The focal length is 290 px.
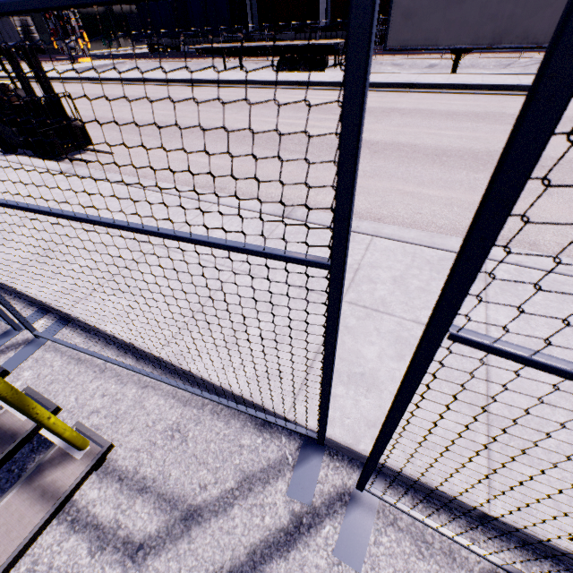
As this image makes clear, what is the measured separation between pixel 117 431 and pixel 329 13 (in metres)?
36.4

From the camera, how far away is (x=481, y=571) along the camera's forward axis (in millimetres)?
1524

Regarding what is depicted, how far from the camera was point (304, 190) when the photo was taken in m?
5.34

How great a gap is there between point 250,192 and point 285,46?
1619 cm

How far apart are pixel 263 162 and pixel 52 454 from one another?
20.1ft

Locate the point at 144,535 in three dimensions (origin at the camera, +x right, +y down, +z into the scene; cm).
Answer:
(-84, 148, 170)

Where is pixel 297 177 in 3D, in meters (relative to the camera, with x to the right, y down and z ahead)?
(0.23, -2.20, 5.78)

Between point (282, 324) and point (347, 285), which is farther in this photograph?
point (347, 285)

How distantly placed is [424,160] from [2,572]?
25.2ft

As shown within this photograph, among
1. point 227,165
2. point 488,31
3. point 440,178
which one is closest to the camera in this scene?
point 440,178

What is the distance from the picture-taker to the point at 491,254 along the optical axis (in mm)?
3217

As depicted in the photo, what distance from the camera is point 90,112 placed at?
38.0ft

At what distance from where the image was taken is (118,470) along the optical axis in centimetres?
196

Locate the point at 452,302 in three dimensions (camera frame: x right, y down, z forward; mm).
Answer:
(379, 36, 653)

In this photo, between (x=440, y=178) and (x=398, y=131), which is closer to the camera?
(x=440, y=178)

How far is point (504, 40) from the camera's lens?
12.5 m

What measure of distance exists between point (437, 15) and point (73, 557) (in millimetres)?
19671

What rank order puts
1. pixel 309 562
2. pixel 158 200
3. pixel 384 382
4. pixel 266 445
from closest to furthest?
pixel 309 562
pixel 266 445
pixel 384 382
pixel 158 200

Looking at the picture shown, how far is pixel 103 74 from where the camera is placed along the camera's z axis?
1945cm

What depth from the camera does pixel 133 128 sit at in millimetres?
9336

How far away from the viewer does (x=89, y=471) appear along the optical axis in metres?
1.90

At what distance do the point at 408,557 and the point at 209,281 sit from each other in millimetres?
2668

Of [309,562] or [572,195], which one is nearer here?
[309,562]
